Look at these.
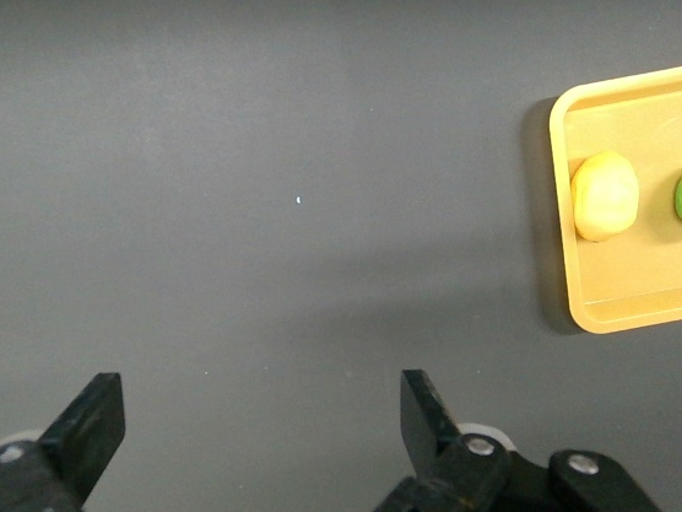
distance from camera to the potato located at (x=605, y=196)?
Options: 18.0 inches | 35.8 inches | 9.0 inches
18.0 inches
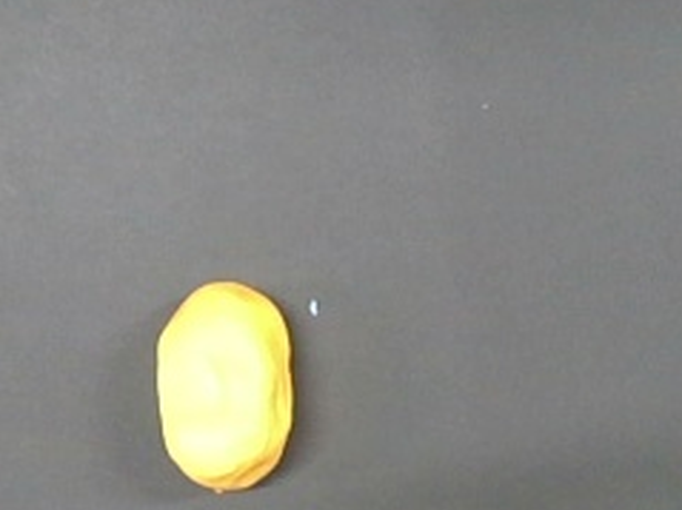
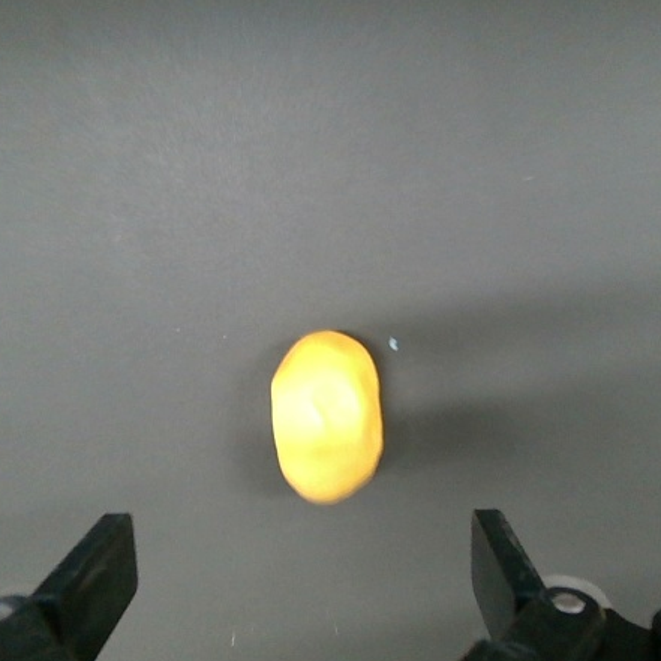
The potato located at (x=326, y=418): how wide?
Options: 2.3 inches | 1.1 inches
2.3 inches
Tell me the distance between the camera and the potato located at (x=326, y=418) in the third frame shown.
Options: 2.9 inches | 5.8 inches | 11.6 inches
11.6 inches
